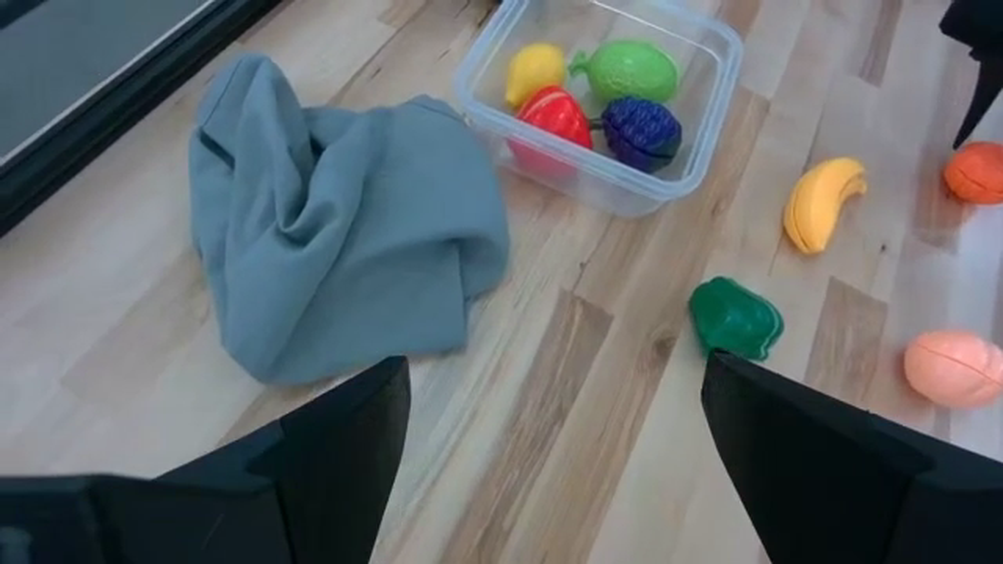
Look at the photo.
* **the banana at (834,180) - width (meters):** 0.036
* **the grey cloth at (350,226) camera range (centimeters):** 28.7
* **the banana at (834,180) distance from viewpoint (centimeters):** 37.4
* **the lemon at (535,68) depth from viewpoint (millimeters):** 368
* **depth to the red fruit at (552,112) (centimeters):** 33.8
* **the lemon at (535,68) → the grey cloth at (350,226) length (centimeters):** 18.5
